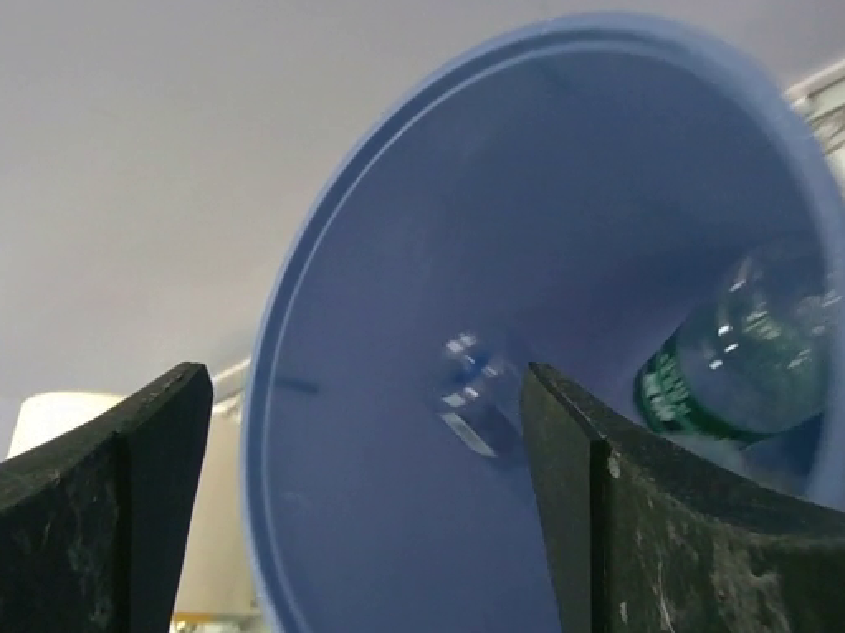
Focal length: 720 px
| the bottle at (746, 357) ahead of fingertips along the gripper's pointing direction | 2.9 in |
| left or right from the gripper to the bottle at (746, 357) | right |
